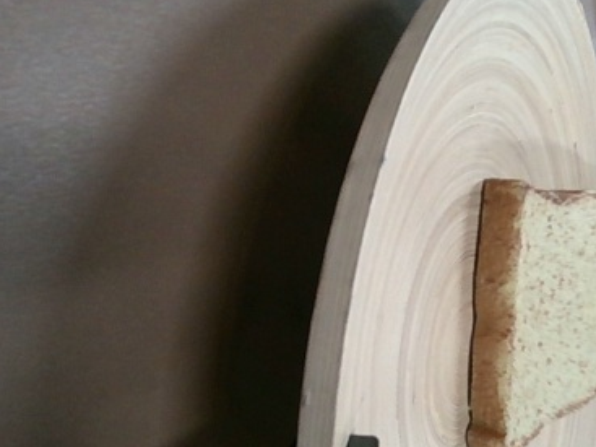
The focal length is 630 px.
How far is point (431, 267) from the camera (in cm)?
22.2
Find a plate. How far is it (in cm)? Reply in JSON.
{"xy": [492, 88], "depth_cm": 23.8}
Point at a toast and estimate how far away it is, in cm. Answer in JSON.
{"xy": [557, 309], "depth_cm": 28.7}
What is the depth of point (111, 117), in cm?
13.3
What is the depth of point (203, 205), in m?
0.157
